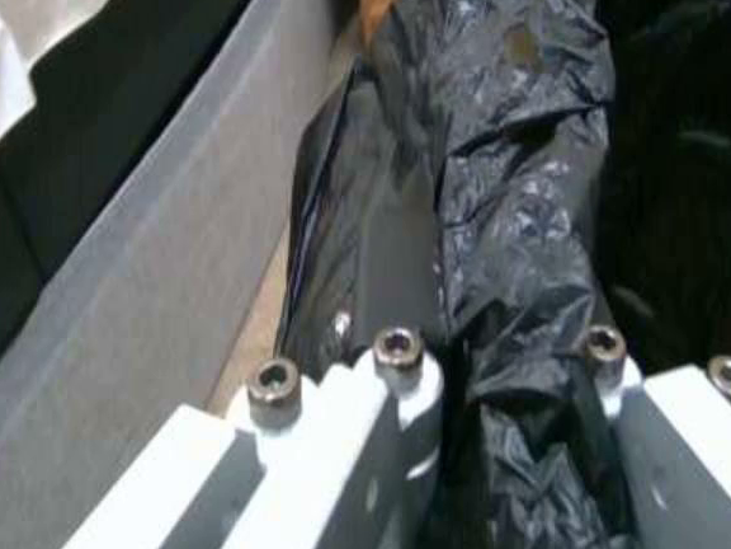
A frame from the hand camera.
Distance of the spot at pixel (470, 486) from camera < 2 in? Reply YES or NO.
NO
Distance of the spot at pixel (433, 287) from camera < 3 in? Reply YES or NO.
NO
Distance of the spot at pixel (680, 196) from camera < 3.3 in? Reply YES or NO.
NO
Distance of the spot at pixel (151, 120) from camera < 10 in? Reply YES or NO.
NO
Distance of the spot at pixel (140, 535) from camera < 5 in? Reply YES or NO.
YES
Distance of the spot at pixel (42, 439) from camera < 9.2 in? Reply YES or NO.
NO
